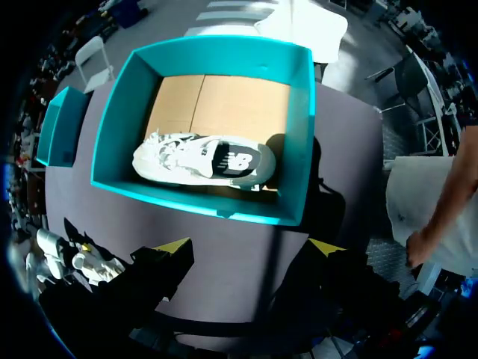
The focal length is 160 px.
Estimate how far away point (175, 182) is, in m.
0.24
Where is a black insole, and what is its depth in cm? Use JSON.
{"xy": [234, 161], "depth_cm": 27.8}
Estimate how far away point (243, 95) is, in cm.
31.7
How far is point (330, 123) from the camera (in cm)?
33.0
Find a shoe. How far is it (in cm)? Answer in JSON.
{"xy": [180, 158], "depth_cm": 22.5}
